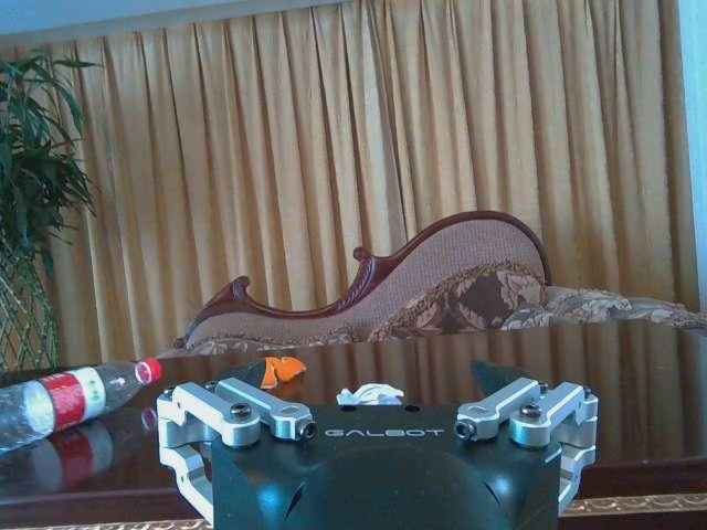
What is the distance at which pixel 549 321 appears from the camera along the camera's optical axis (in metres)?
1.214

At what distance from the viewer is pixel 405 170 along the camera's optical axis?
95.86 inches

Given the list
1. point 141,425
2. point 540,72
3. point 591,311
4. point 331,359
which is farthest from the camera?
point 540,72

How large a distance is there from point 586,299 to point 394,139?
138.9 centimetres

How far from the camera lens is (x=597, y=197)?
2.363 meters

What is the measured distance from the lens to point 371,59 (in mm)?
2385

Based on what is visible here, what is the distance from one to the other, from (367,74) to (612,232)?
1591 millimetres

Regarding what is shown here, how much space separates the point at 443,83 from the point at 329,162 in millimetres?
783

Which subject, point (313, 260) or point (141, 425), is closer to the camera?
point (141, 425)

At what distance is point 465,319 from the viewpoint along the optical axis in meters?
1.611

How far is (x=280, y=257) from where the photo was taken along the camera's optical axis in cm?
252.1

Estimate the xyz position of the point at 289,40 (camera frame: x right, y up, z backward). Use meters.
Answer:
(-0.336, 1.294, -2.445)

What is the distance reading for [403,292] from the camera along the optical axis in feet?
6.156

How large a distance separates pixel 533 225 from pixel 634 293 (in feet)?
2.243

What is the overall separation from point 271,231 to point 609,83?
2.054 m

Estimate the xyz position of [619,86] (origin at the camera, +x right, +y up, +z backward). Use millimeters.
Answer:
(1491, 999, -2365)

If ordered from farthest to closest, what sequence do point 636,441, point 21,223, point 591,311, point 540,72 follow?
point 540,72
point 21,223
point 591,311
point 636,441

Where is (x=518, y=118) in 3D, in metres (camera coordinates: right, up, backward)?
(0.946, 0.831, -2.399)

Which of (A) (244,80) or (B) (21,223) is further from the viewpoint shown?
(A) (244,80)

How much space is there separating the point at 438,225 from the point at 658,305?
3.025ft

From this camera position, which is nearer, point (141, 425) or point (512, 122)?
point (141, 425)

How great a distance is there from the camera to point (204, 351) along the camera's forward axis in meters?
1.674

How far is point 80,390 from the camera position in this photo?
481 millimetres
